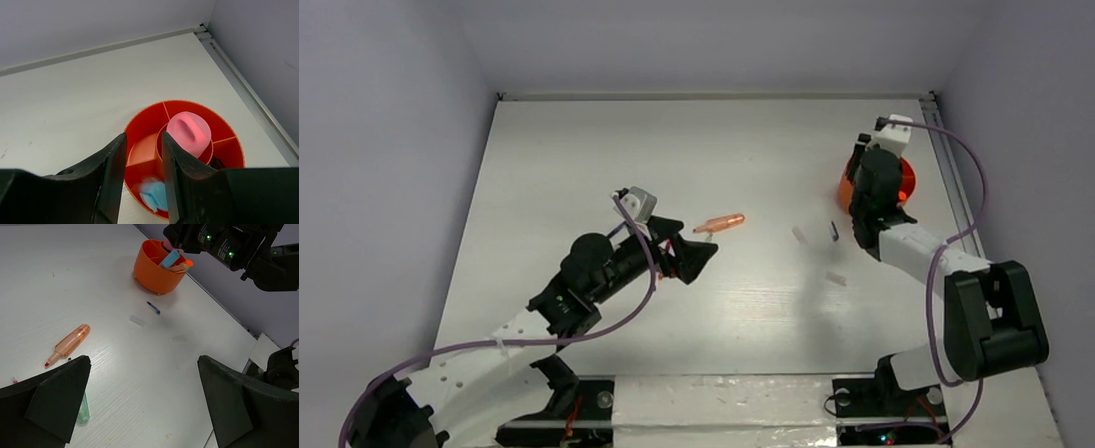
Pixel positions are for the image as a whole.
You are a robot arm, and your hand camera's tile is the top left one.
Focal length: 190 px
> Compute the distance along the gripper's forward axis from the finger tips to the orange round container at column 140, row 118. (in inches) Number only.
3
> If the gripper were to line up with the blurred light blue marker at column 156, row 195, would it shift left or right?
right
